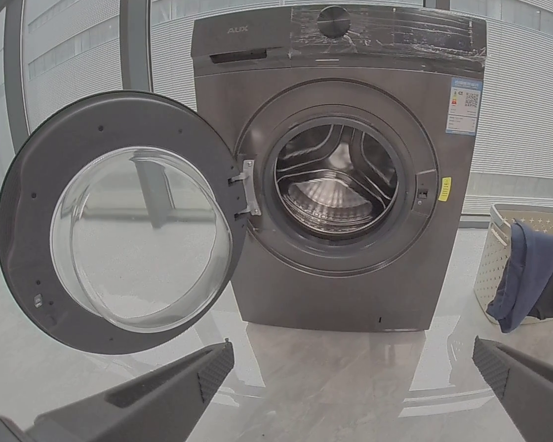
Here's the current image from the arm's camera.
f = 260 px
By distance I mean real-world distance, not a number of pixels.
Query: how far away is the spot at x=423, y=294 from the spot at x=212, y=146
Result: 0.615 m
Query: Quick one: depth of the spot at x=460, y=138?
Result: 0.401 m
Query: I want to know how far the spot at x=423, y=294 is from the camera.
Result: 0.591 m
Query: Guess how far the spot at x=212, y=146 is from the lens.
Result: 0.475 m
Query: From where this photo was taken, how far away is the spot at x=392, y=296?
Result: 0.617 m
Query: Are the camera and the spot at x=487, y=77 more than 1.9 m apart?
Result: nope
